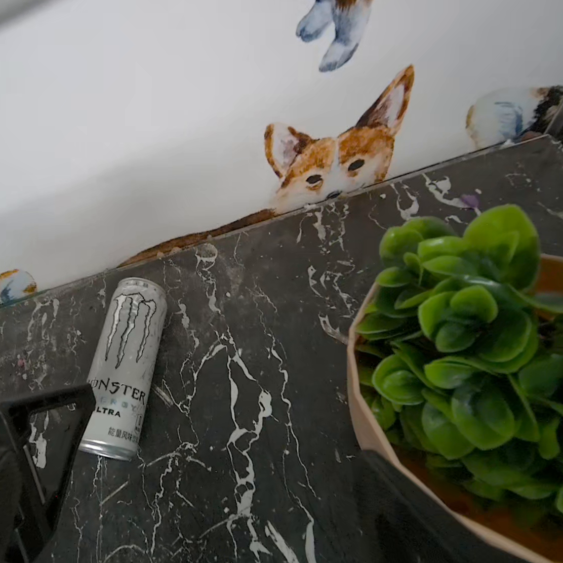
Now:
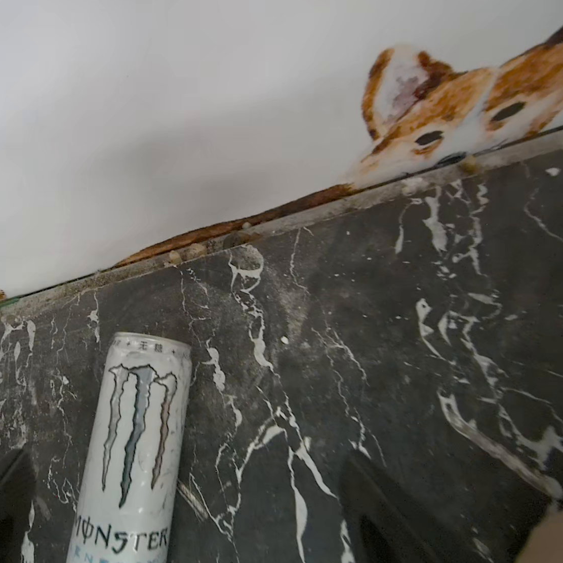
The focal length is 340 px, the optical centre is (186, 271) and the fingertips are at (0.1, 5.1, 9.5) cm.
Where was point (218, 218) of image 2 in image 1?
[190, 230]
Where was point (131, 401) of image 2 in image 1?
[126, 311]
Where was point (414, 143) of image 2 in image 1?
[306, 181]
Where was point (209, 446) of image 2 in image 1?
[177, 361]
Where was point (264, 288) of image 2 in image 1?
[216, 267]
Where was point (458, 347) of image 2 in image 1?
[330, 289]
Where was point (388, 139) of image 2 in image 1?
[288, 178]
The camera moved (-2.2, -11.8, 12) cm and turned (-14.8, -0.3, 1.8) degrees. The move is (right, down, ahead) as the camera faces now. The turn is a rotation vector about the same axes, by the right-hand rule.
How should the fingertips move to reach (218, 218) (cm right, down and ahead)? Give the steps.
Same point in image 1: (190, 230)
Lens distortion: small
Corrected for the turn = (190, 230) rotated by (14.8, 0.3, -1.8) degrees = (189, 136)
Disparity in y = 136 - 218 = -82 px
Pixels from centre = 136 - 271 = -135 px
Depth = (focal length * move down - pixels from centre * move ahead) / disparity = (340 * (-11.8) - (-135) * 12) / (-82) = (-4012 - (-1620)) / (-82) = -2392 / (-82) = 29.2 cm
Right of the camera ≈ 2.8 cm
Down from the camera ≈ -4.3 cm
From the fingertips = (right, down, depth) - fingertips = (2.8, -4.3, 29.2) - (0.1, 5.1, 9.5) = (2.7, -9.4, 19.7) cm
Is that point where the fingertips would close? no
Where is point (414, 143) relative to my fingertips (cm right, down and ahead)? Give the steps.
Same point in image 1: (306, 181)
Lens distortion: small
Corrected for the turn = (306, 181) rotated by (14.8, 0.3, -1.8) degrees = (317, 73)
Disparity in x = 317 - 414 = -97 px
Pixels from centre = 317 - 186 = 131 px
Depth = (focal length * move right - pixels from centre * move ahead) / disparity = (340 * (-2.2) - 131 * 12) / (-97) = (-748 - 1572) / (-97) = -2320 / (-97) = 23.9 cm
Right of the camera ≈ 16.1 cm
Down from the camera ≈ -8.5 cm
From the fingertips = (right, down, depth) - fingertips = (16.1, -8.5, 23.9) - (0.1, 5.1, 9.5) = (16.0, -13.6, 14.4) cm
Is that point where the fingertips would close? no
